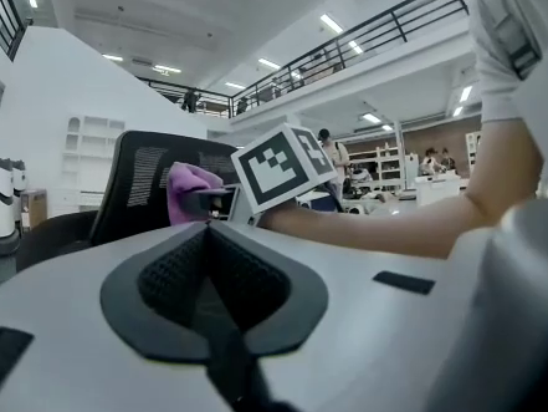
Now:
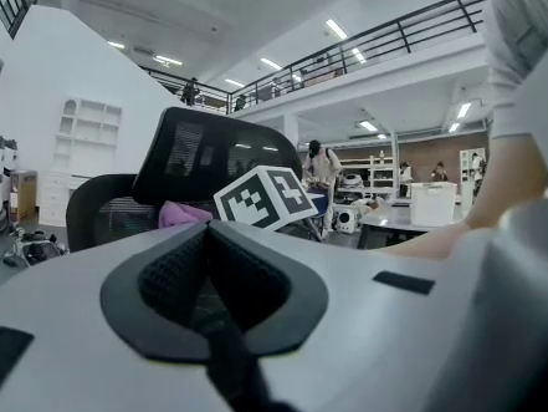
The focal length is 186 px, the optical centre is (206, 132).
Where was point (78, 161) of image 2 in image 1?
[86, 177]
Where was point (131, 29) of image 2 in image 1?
[127, 41]
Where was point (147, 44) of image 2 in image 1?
[145, 55]
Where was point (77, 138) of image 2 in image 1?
[83, 154]
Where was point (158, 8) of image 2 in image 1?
[153, 18]
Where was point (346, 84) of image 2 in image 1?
[345, 78]
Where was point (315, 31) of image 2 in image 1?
[310, 28]
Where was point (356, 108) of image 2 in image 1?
[357, 102]
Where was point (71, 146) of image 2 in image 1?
[78, 162]
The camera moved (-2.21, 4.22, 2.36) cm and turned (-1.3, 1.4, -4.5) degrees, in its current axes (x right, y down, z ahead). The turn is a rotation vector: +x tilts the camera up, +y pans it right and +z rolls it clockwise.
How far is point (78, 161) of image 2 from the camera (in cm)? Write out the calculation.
In image 1: (86, 177)
Lens distortion: too large to triangulate
Depth ≈ 249.7 cm
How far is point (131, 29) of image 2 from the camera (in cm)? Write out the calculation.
In image 1: (127, 41)
Lens distortion: too large to triangulate
Depth ≈ 605.2 cm
